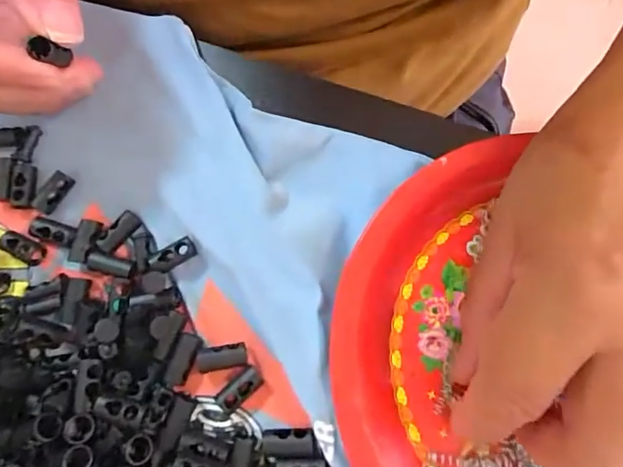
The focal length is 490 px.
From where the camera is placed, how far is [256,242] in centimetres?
19.3

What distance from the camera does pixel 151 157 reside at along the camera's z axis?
20.9cm

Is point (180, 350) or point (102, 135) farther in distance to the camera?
point (102, 135)

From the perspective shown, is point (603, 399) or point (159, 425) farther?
point (159, 425)

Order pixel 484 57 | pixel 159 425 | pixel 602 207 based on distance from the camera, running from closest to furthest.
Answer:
pixel 602 207
pixel 159 425
pixel 484 57

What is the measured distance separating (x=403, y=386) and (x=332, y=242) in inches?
2.37

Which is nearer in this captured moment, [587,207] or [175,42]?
[587,207]

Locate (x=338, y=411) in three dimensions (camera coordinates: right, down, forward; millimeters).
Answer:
(9, 61, 179)

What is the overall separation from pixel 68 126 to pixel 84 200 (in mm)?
37

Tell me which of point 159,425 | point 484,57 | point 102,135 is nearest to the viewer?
point 159,425

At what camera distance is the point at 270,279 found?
191 mm

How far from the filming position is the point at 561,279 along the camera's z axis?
130mm

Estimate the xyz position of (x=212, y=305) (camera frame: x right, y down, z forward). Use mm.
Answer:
(-40, 28, 200)

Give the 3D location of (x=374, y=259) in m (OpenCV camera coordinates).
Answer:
(0.024, 0.009, 0.187)

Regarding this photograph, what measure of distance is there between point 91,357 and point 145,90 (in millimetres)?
114

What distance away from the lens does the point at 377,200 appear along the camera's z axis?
20.4cm

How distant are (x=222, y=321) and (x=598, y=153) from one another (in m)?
0.145

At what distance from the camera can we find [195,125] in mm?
207

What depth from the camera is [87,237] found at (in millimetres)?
201

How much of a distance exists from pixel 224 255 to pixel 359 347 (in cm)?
6.2

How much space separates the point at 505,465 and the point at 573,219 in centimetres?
9.8

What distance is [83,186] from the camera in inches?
8.26

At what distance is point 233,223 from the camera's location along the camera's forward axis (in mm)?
193
